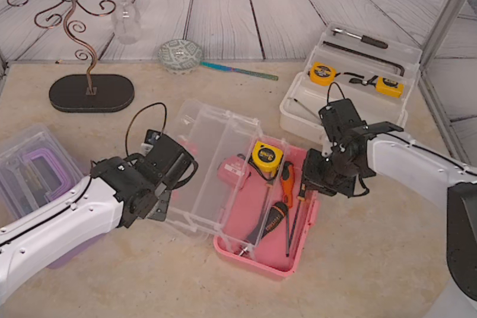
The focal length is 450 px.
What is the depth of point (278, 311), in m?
0.82
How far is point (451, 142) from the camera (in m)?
1.10
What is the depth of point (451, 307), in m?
0.56
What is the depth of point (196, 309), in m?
0.83
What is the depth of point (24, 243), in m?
0.47
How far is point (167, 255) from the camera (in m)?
0.89
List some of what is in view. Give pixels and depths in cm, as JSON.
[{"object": "black silver ratchet tool", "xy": [335, 30], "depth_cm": 113.8}, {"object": "brown metal jewelry stand", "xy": [91, 92], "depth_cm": 114.4}, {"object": "yellow tape measure", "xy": [397, 91], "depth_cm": 103.9}, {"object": "clear glass bottle", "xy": [127, 21], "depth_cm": 107.0}, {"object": "long black hex key", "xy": [401, 68], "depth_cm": 106.2}, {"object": "yellow tape measure", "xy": [323, 75], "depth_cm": 107.9}]
